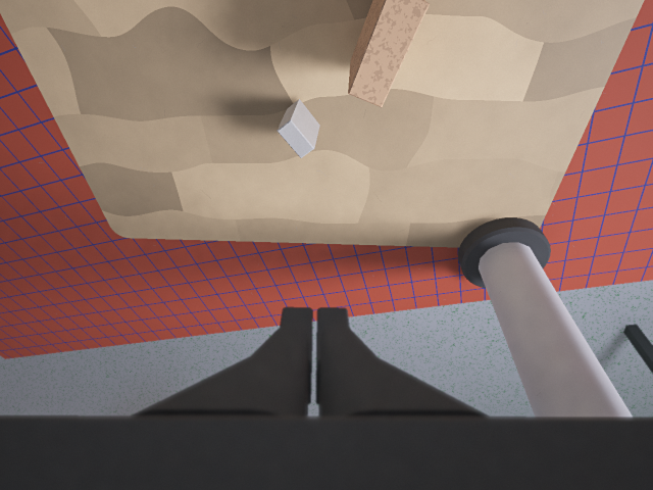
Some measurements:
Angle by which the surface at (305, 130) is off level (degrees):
89
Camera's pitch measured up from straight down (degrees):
40
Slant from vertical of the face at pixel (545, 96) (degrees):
90
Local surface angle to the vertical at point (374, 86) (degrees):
90
